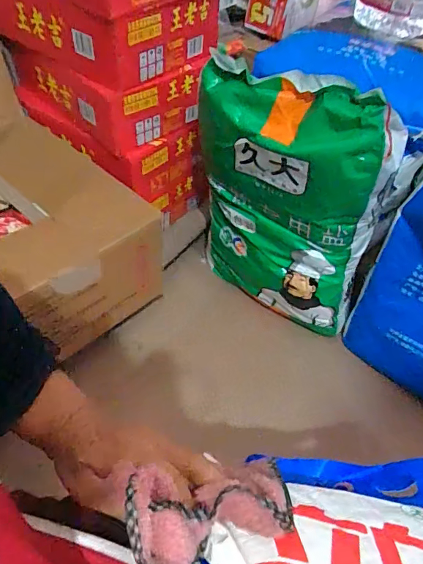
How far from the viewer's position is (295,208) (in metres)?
0.769

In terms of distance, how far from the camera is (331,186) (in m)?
0.695

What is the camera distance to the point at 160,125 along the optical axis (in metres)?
0.847

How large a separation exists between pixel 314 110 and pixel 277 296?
39.3 cm

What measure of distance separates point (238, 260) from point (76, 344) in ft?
1.227

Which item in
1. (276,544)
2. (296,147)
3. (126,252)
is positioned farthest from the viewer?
(126,252)

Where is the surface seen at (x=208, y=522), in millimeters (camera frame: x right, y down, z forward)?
(-2, 159, 288)

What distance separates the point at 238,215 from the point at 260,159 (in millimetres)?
157

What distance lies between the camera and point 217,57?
27.01 inches

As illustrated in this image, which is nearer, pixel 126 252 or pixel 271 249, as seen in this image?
pixel 126 252

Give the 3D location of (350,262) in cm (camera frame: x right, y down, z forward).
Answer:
(26.6, -3.6, 83.1)

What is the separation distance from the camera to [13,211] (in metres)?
0.876

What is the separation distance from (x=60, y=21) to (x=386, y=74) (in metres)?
0.573

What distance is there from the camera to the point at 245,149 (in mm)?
717

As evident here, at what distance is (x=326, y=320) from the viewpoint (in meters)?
0.900

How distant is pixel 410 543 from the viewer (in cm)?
33.4

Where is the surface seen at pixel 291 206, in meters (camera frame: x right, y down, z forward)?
(0.142, -0.134, 0.770)

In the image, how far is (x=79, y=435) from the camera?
366 millimetres

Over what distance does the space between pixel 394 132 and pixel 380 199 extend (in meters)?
0.110

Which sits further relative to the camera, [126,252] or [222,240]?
[222,240]

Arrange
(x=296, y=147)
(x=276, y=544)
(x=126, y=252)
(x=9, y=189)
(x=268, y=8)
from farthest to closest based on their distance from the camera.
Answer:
(x=268, y=8)
(x=9, y=189)
(x=126, y=252)
(x=296, y=147)
(x=276, y=544)

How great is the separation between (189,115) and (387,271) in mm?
499

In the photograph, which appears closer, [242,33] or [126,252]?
[126,252]
